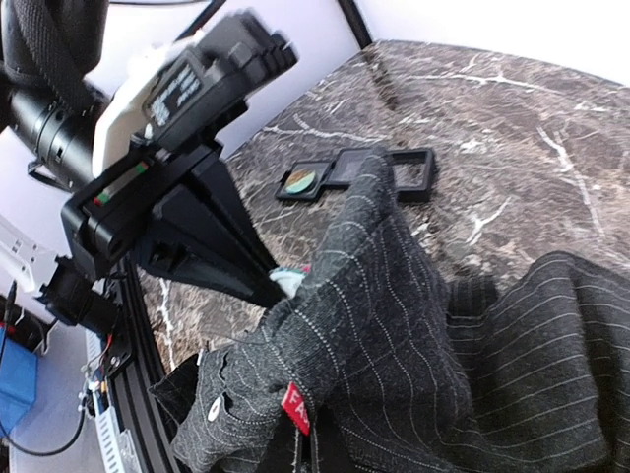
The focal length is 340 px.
point (347,316) observed depth: 3.7 inches
lens-to-point (402,171) distance: 15.1 inches
point (145,172) to point (402,171) straight line: 12.4 inches
point (552,129) z-depth: 12.4 inches
point (145,172) distance from lens: 5.3 inches
camera proximity point (283,279) vs point (442,213): point (283,279)
sensor-to-point (520,157) distance: 12.5 inches
